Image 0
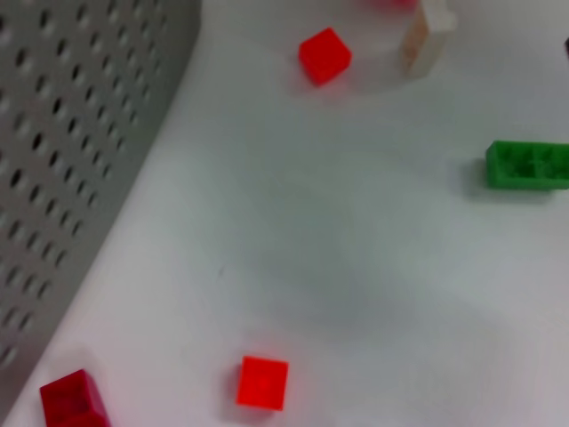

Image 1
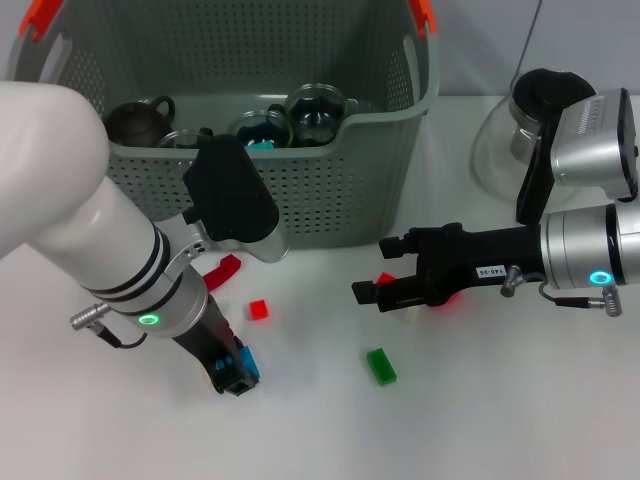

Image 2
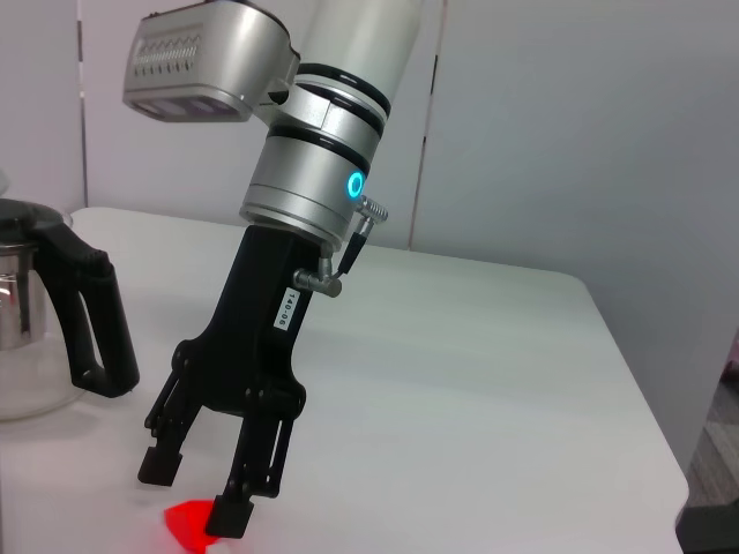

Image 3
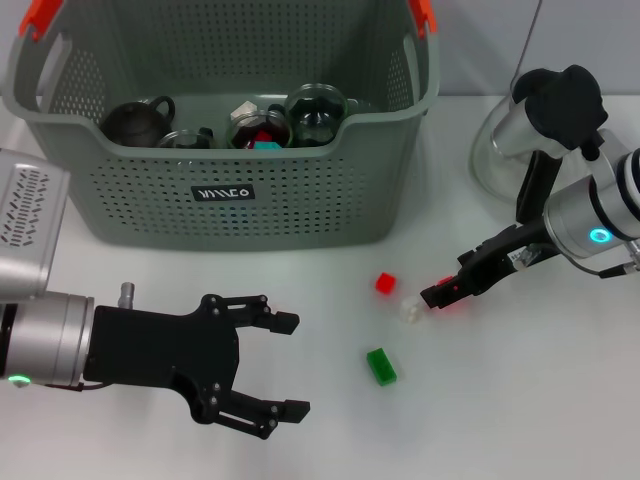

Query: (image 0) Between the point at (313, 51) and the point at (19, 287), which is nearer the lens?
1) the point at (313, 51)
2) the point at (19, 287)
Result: 2)
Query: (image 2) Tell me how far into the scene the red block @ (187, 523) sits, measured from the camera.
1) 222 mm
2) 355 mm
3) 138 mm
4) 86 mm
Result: 2)
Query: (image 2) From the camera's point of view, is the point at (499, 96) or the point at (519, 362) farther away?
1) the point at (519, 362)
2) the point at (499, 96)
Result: 2)
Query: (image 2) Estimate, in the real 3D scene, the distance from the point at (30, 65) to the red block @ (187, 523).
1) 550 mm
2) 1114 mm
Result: 1)
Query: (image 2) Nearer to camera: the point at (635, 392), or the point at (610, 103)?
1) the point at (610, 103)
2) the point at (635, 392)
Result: 2)
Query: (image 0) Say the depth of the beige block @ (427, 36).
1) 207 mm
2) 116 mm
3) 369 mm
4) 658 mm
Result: 1)
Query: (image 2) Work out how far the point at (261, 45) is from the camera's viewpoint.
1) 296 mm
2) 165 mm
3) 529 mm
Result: 1)
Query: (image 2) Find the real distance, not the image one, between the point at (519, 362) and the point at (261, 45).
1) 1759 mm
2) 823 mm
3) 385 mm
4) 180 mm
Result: 3)
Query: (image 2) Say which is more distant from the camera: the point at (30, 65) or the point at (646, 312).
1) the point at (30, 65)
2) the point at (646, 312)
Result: 2)
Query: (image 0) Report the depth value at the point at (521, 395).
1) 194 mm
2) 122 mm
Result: 1)
